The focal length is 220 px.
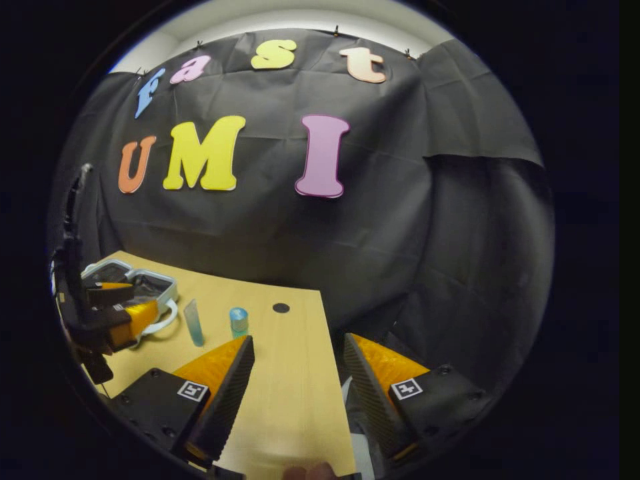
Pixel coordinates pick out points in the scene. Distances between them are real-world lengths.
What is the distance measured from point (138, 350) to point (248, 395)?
29.2 centimetres

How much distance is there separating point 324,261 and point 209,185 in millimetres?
536

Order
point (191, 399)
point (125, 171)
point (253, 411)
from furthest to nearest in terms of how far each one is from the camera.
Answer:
point (125, 171) → point (253, 411) → point (191, 399)

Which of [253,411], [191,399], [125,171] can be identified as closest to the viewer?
[191,399]

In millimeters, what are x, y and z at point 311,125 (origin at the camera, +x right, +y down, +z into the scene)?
(-17, -470, 689)

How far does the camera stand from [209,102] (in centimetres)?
62.2

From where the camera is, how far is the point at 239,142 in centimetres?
68.1

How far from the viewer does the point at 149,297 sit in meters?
0.47

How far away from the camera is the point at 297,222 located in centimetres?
77.1

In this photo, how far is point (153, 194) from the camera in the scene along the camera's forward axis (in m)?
0.69

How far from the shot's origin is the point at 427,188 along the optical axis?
0.81 meters

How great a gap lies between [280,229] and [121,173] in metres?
0.82

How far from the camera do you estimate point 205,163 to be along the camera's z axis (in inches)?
26.89

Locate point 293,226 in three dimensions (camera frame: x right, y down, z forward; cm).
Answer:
(-9.1, -5.7, 77.3)

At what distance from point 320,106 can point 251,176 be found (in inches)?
15.67

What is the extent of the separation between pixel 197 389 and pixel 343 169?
780mm

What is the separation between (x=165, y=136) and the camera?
63.2 cm

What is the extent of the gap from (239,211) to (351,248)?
432 mm

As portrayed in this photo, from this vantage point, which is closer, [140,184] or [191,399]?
[191,399]

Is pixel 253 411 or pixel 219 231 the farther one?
pixel 219 231

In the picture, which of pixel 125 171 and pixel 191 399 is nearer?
pixel 191 399

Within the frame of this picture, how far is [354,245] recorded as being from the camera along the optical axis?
2.676ft

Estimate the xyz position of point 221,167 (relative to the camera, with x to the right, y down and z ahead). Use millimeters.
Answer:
(-343, -308, 693)
